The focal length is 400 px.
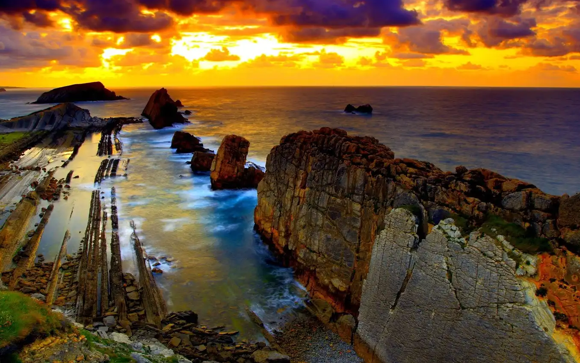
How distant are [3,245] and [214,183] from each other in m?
23.3

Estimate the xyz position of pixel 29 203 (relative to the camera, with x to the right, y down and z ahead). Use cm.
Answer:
(-2725, 236, 4295)

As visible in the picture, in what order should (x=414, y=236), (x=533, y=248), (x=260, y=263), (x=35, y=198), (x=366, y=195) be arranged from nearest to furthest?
1. (x=533, y=248)
2. (x=414, y=236)
3. (x=366, y=195)
4. (x=260, y=263)
5. (x=35, y=198)

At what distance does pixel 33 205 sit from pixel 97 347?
3266 centimetres

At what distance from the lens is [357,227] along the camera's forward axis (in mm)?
22568

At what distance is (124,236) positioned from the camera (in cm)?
3573

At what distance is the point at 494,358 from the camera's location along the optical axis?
1448 centimetres

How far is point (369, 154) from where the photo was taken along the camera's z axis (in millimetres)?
23376

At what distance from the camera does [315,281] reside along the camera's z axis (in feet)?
84.1

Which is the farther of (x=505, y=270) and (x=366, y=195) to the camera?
(x=366, y=195)

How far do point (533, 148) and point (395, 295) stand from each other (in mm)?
70149

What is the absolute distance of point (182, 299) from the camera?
2590 centimetres

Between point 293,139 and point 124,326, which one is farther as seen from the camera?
point 293,139

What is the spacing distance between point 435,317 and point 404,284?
195 cm

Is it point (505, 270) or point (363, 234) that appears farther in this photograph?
point (363, 234)

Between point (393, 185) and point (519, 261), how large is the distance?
23.6ft

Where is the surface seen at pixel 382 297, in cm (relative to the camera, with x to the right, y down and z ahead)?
(438, 548, 1896)

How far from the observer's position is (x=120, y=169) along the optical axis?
62.5 m

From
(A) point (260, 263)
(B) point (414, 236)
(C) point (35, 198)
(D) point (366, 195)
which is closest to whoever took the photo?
(B) point (414, 236)

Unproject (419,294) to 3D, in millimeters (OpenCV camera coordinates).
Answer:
(5531, 4827, 17040)

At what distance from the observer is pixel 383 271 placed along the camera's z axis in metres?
19.1

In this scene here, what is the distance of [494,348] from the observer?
14.5m

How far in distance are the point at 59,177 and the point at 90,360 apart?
2103 inches
